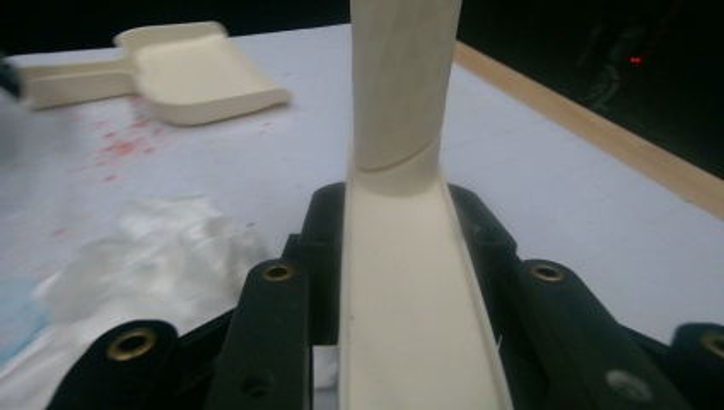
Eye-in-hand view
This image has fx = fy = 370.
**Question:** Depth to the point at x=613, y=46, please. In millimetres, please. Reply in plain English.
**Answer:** The depth of the point at x=613, y=46 is 1449 mm.

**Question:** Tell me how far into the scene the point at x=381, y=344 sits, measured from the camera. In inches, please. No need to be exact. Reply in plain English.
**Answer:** The z-distance from the camera to the point at x=381, y=344 is 3 in.

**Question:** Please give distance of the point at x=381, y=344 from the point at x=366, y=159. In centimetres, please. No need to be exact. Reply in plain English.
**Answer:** The distance separating the point at x=381, y=344 and the point at x=366, y=159 is roughly 5 cm.

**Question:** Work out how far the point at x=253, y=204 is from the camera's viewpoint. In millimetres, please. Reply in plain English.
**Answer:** From the lens, the point at x=253, y=204 is about 217 mm away.

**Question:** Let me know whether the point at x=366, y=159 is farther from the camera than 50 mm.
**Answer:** yes

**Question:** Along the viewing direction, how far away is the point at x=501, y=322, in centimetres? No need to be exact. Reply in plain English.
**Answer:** The point at x=501, y=322 is at a depth of 8 cm.

